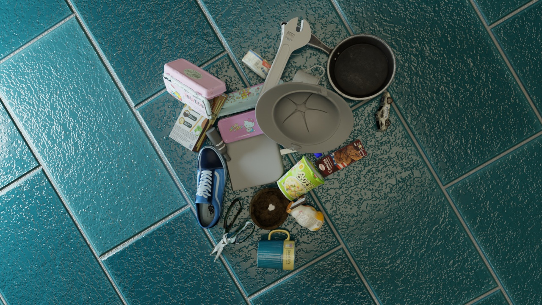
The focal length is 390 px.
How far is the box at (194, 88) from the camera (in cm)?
109.3
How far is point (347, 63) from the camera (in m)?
1.08
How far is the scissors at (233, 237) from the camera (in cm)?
114.4
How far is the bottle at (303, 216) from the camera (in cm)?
111.2
